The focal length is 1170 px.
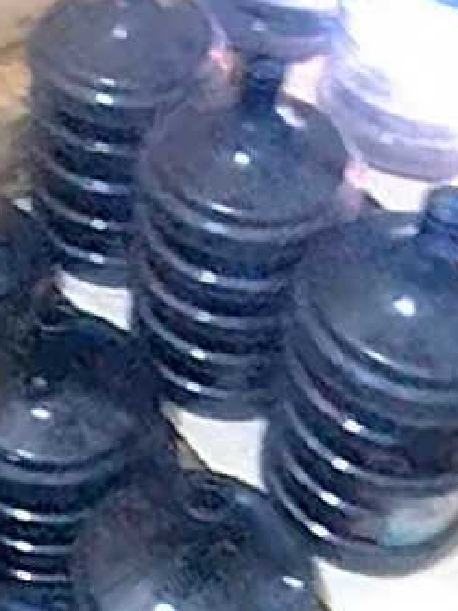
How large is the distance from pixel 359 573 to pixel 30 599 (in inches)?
15.07

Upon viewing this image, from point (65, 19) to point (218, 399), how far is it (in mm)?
555

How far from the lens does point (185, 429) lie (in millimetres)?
1538

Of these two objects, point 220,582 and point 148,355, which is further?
point 148,355

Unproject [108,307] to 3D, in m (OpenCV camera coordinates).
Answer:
(-0.156, 0.002, 1.518)

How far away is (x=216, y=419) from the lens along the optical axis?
1.534 m

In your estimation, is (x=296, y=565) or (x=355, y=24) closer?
(x=296, y=565)

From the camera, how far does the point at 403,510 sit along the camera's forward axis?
1.329 m

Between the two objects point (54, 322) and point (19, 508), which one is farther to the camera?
point (54, 322)

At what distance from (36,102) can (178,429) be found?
0.488 metres

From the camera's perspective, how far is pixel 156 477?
53.53 inches

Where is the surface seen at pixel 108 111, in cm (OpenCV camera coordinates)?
(-15.3, -24.6, 147.1)

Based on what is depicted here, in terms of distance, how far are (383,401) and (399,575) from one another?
0.301 meters

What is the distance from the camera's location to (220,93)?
1412 millimetres

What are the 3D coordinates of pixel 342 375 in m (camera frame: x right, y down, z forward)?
(0.121, 0.074, 1.293)

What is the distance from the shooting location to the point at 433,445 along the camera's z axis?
1277mm

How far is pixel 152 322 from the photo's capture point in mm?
1517

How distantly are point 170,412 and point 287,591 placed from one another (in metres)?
0.308

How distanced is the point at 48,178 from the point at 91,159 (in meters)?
0.092

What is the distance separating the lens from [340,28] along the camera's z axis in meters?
1.526

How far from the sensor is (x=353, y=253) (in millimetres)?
1264
